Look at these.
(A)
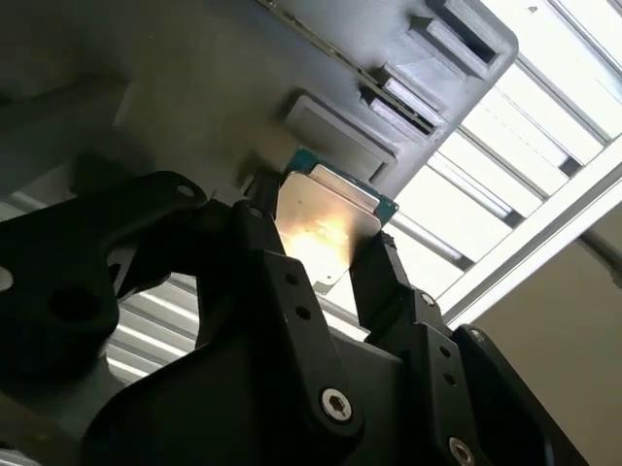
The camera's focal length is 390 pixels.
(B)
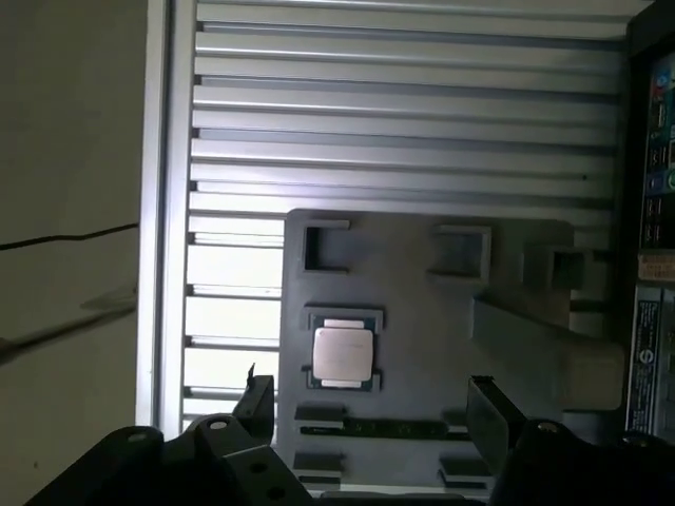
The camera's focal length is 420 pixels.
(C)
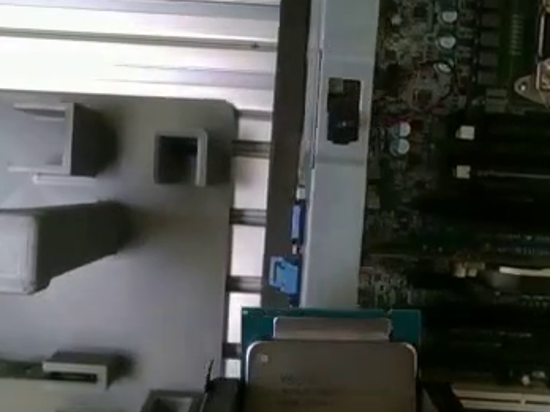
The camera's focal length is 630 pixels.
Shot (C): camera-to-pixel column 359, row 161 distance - 7 in.
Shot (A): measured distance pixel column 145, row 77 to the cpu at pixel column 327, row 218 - 5 in.
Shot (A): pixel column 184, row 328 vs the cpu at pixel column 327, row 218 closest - The cpu at pixel column 327, row 218.
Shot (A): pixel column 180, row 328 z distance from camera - 11 in.
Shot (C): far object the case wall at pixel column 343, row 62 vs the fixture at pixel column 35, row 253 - The fixture.
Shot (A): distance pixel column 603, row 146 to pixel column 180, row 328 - 11 in.
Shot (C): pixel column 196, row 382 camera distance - 14 in.
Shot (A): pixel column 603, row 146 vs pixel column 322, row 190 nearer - Pixel column 322, row 190.
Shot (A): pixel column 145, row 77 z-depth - 7 in.
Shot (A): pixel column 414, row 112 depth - 7 in.
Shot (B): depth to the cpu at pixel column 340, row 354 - 12 in.
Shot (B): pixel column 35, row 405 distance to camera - 47 in.
